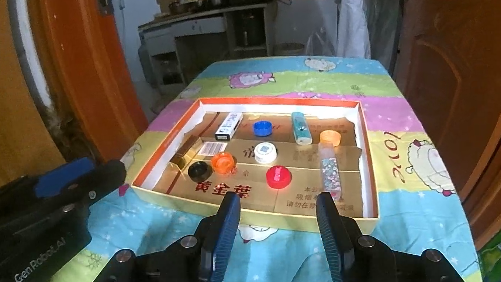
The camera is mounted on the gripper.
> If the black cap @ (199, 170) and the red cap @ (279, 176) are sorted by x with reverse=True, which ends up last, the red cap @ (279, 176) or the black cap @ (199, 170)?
the black cap
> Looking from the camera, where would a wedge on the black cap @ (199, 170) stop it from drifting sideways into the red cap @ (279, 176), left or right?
right
